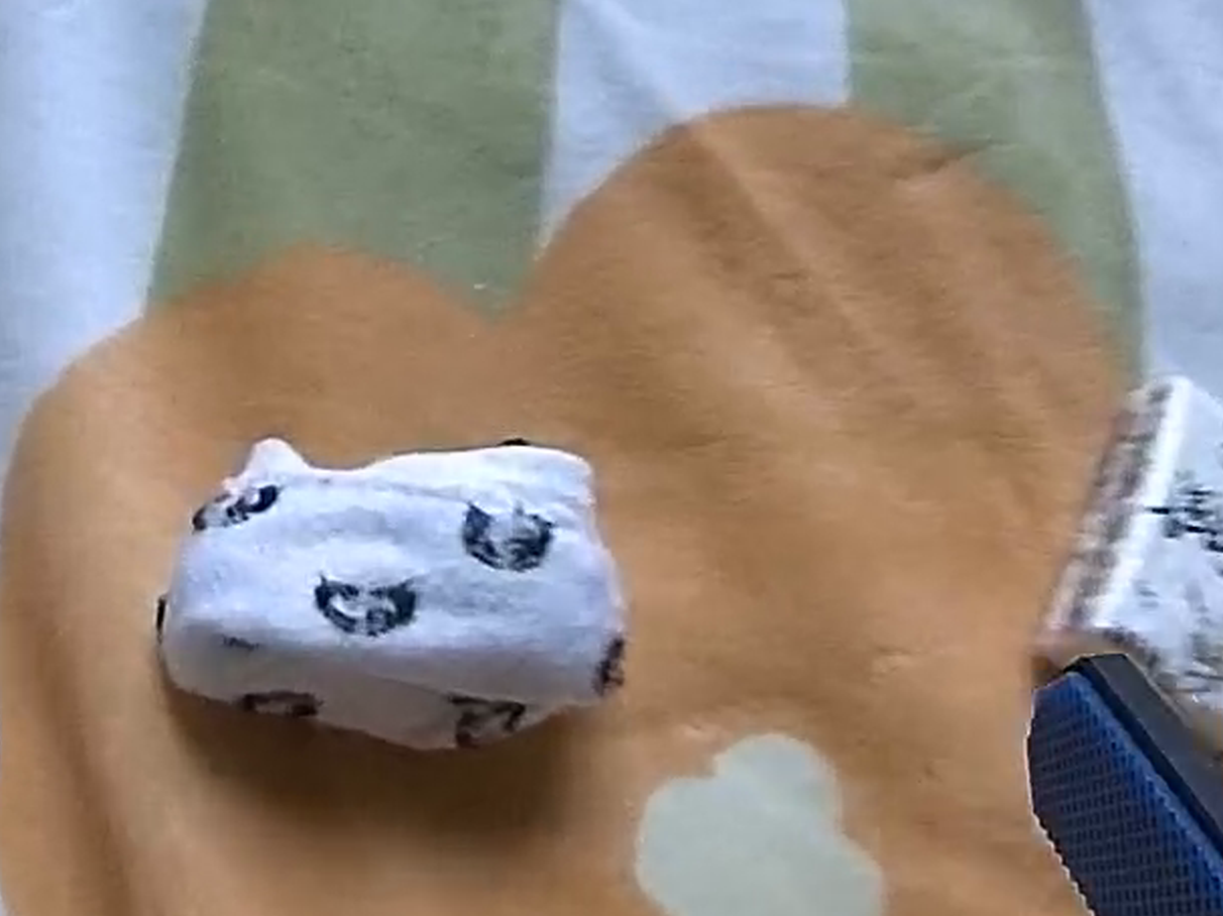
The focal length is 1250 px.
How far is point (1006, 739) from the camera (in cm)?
20.3
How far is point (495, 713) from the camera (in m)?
0.182
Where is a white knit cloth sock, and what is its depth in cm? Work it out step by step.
Pixel: (408, 598)
Edges: (169, 591), (623, 598)
Size in the image = sqrt((623 - 169)**2 + (598 - 591)**2) = 454 px
Real size ~ 6.8 cm
Depth = focal length * real size / size in the image = 1250 * 6.8 / 454 = 18.7 cm
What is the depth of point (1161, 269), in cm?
25.3
